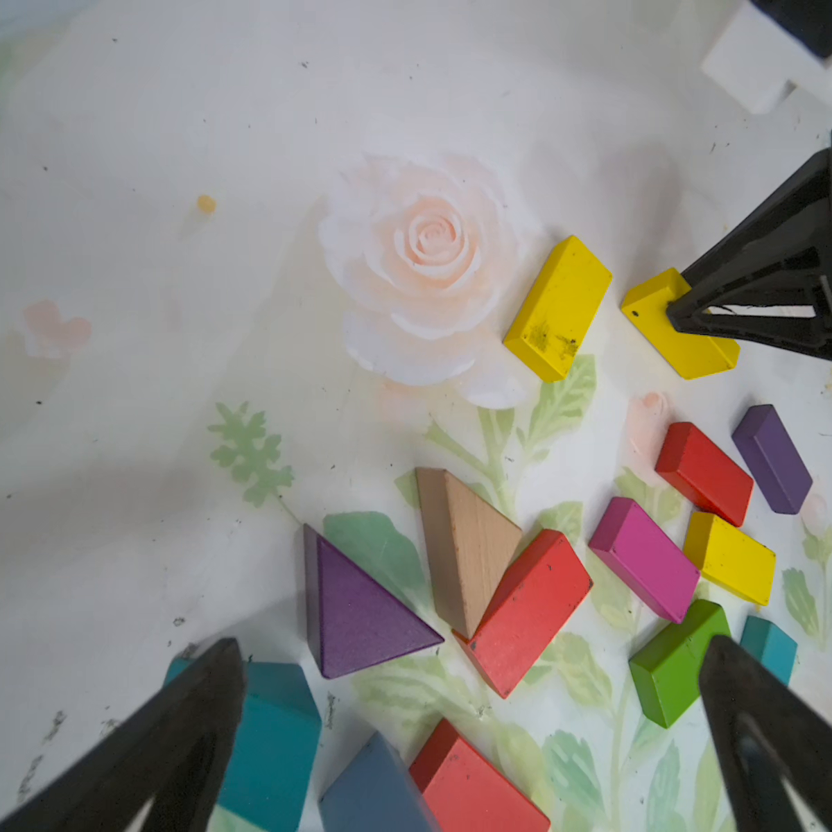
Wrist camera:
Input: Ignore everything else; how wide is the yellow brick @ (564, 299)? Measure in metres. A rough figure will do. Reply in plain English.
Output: It's about 0.03 m across.
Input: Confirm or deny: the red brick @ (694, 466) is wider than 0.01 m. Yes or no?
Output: Yes
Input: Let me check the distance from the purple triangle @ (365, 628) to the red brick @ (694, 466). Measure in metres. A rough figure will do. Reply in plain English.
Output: Estimated: 0.19 m.
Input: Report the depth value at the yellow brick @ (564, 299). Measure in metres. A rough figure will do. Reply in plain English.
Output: Around 0.22 m.
